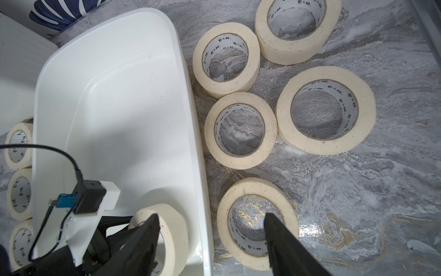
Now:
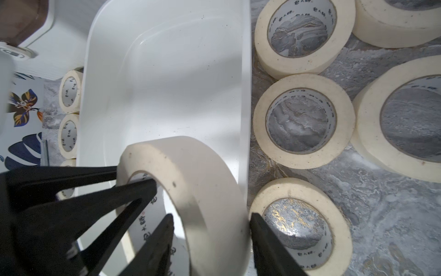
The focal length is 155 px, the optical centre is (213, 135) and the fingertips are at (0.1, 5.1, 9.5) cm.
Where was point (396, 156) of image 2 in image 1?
[307, 141]
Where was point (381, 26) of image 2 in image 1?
[277, 52]
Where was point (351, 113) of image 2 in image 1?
[273, 116]
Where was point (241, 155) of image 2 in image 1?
[195, 172]
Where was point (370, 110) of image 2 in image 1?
[284, 112]
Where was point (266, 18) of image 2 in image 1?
[199, 53]
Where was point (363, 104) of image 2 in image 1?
[278, 108]
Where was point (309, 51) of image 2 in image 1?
[237, 74]
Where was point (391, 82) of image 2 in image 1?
[292, 89]
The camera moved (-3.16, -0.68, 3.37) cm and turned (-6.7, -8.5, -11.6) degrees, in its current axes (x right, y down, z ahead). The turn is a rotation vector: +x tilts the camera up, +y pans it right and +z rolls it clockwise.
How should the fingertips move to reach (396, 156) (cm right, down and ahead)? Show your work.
In image 1: (307, 141)
Lens distortion: small
With the camera's turn undone = (307, 141) rotated by (6.7, 8.5, 11.6) degrees = (339, 146)
Shift in x = 339 − 396 = -57 px
Pixels from centre = 339 − 213 = 126 px
Depth = (focal length × move right − pixels from centre × move ahead) ÷ shift = (155 × (-3.16) − 126 × 3.37) ÷ (-57) = (-489.8 − 424.62) ÷ (-57) = -914.42 ÷ (-57) = 16.0 cm
Right of the camera = (x − centre x) × depth ÷ focal length = (396 − 213) × 16.0 ÷ 155 = 18.9 cm
Down from the camera = (y − centre y) × depth ÷ focal length = (156 − 135) × 16.0 ÷ 155 = 2.2 cm
From the fingertips = (right, down, depth) − fingertips = (18.9, 2.2, 16.0) − (0.1, 5.1, 9.5) = (18.8, -2.9, 6.5) cm
Between the fingers? no
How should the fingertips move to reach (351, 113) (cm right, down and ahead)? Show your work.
In image 1: (273, 116)
Lens distortion: small
With the camera's turn undone = (273, 116) rotated by (6.7, 8.5, 11.6) degrees = (307, 111)
Shift in x = 307 − 351 = -44 px
Pixels from centre = 307 − 213 = 94 px
Depth = (focal length × move right − pixels from centre × move ahead) ÷ shift = (155 × (-3.16) − 94 × 3.37) ÷ (-44) = (-489.8 − 316.78) ÷ (-44) = -806.58 ÷ (-44) = 18.3 cm
Right of the camera ≈ 16.5 cm
Down from the camera ≈ -2.4 cm
From the fingertips = (right, down, depth) − fingertips = (16.5, -2.4, 18.3) − (0.1, 5.1, 9.5) = (16.4, -7.5, 8.8) cm
Between the fingers? no
